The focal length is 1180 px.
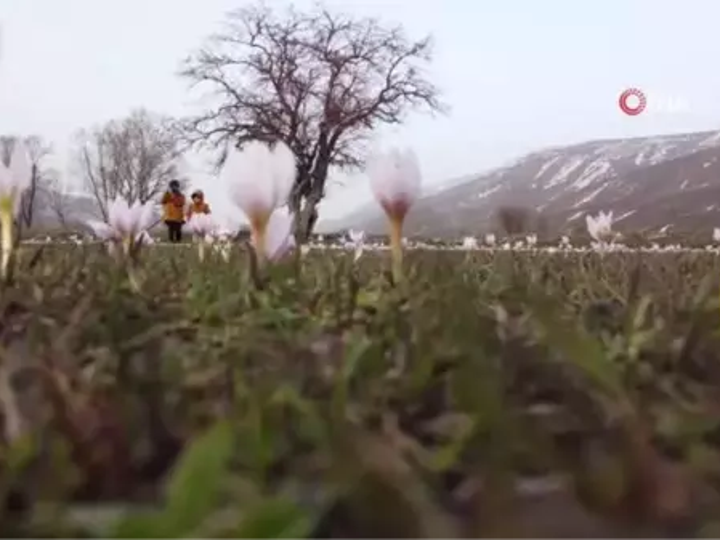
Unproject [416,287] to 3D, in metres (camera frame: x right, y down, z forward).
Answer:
(0.07, 0.02, 1.56)

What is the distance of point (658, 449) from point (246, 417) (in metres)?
0.21

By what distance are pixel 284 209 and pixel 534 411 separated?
1424mm

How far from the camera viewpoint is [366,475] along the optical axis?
0.42 metres

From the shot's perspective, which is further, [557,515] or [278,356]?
[278,356]

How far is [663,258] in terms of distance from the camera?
14.0ft

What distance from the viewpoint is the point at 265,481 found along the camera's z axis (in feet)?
1.74

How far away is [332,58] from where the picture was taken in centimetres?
3381

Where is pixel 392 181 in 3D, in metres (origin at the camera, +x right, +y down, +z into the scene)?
(0.05, -0.15, 1.97)

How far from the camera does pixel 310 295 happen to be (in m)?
1.49

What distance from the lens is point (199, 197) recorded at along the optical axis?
614 centimetres

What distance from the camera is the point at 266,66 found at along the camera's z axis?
1328 inches

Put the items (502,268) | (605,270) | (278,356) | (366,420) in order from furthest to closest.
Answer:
1. (605,270)
2. (502,268)
3. (278,356)
4. (366,420)

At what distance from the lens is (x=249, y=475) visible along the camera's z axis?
1.74 ft

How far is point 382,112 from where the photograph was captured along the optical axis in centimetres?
3398

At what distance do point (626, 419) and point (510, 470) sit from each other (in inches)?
2.7

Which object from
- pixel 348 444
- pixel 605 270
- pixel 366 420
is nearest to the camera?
pixel 348 444

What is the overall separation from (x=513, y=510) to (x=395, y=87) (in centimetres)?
3429

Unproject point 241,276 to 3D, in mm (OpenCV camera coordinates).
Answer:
(-162, 9, 1611)

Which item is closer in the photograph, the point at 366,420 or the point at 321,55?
the point at 366,420

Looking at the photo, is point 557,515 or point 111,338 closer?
point 557,515

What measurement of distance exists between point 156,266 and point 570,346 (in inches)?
67.9

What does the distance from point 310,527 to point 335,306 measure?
2.91 ft
